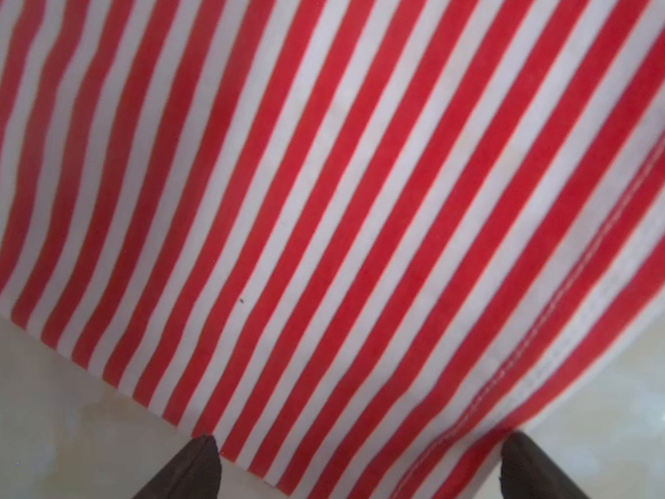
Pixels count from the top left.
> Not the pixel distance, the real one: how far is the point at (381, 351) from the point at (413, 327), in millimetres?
11 mm.
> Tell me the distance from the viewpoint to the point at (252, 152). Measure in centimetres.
9.0 cm.
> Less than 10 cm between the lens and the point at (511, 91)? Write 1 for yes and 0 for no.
1
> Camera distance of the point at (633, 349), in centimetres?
9.2 cm.
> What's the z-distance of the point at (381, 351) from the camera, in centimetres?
10.0 cm.
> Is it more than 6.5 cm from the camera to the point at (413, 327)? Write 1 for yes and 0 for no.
1
